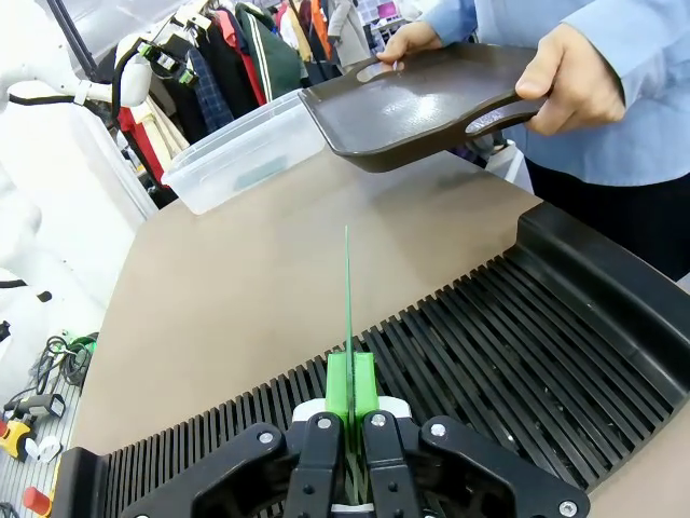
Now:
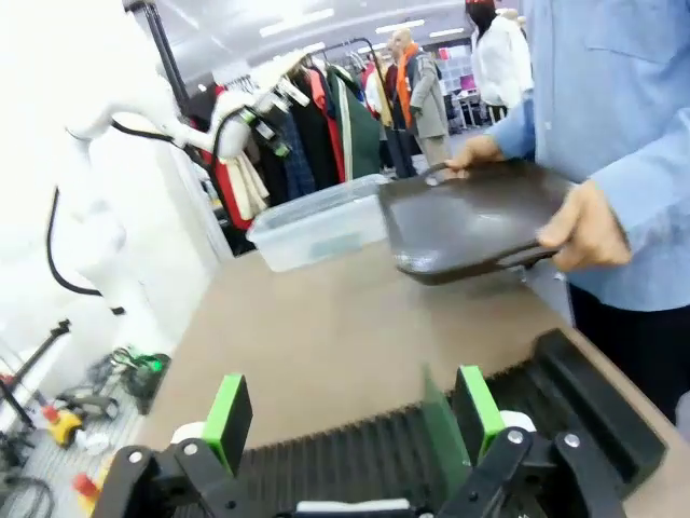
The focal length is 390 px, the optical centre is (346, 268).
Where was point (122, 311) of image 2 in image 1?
[50, 296]
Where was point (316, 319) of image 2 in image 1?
[248, 253]
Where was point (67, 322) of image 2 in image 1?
[5, 324]
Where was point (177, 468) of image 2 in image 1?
on the gripper
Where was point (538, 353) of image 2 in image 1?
[525, 236]
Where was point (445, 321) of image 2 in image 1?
[399, 224]
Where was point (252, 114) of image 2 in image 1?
[149, 45]
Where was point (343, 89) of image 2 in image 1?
[254, 22]
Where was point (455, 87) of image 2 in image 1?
[373, 18]
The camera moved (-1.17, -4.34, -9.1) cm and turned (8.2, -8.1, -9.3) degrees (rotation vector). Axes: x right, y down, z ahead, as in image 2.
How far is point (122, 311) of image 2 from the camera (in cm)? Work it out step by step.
Same point in image 1: (50, 296)
Lens distortion: too large to triangulate
Depth by eye ≈ 89.3 cm
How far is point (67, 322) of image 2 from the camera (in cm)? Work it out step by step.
Same point in image 1: (5, 324)
Lens distortion: too large to triangulate
Depth by eye ≈ 116.9 cm
